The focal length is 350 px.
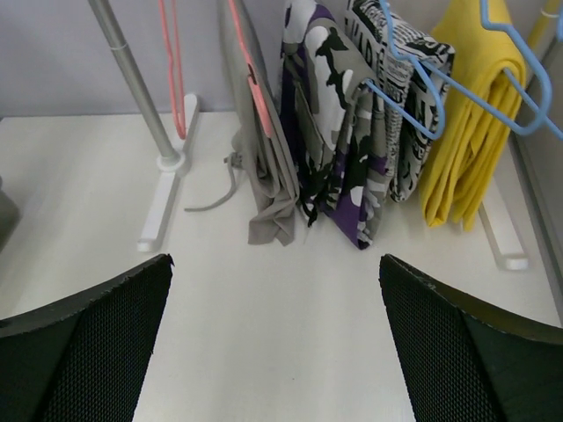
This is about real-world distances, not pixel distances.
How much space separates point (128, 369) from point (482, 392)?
3.92 inches

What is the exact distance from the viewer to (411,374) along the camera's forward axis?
4.56 inches

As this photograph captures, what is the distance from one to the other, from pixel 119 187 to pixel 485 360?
684 millimetres

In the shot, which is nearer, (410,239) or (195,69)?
(410,239)

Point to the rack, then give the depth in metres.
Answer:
(160, 207), 0.588 metres

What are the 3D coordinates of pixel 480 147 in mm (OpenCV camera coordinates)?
(220, -74, 377)

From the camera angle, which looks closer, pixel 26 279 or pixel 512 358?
pixel 512 358

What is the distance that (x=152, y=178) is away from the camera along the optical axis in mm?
655

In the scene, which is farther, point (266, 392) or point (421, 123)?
point (266, 392)

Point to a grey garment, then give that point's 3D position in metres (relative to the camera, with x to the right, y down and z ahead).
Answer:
(264, 176), at (-0.022, -0.048, 0.438)

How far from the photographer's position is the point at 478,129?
35.4 cm

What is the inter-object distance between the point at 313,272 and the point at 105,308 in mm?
427

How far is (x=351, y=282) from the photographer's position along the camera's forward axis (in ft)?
1.605

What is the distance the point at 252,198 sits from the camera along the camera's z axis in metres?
0.595

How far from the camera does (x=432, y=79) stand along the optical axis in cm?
31.7

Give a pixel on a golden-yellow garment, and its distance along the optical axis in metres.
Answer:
(471, 132), 0.347 metres

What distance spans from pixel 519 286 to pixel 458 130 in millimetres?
251

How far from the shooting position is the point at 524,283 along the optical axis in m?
0.456

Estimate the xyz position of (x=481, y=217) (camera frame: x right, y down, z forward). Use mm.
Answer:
(301, 5, 514)

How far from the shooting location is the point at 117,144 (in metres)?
0.722
